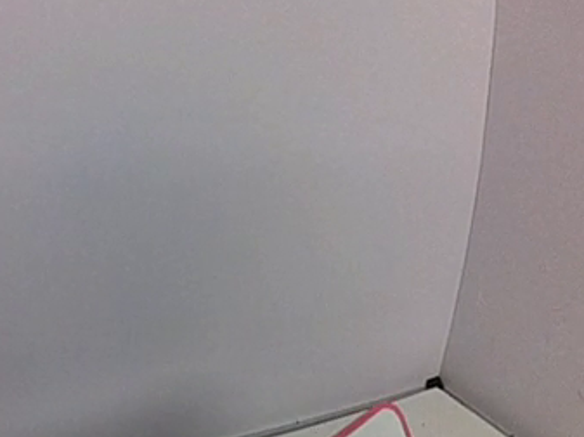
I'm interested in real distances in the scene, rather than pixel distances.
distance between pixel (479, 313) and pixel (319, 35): 54.1cm.
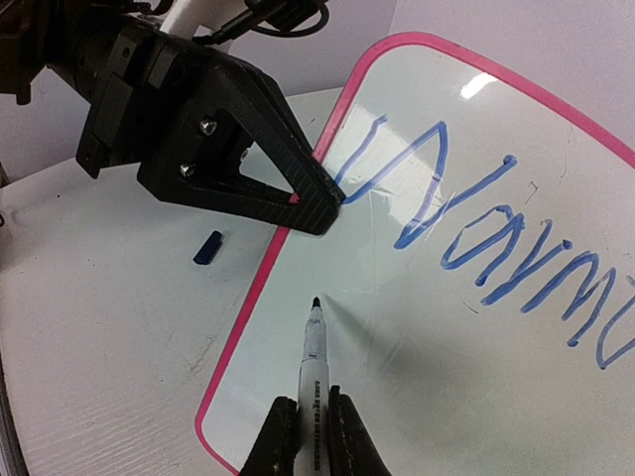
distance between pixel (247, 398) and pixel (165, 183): 12.5cm.
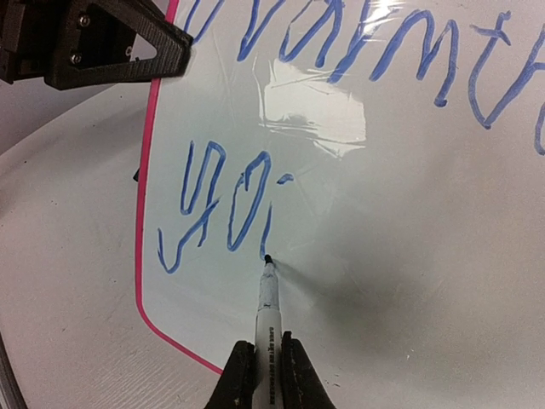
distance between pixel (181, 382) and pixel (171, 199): 15.2cm.
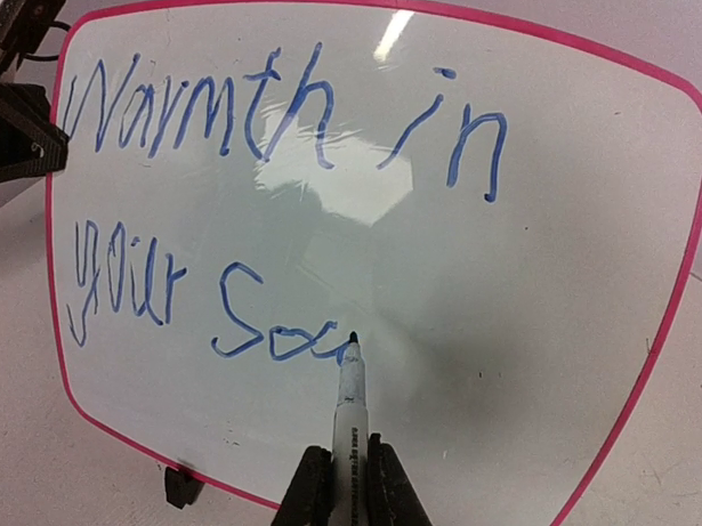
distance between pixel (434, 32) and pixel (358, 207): 7.7cm.
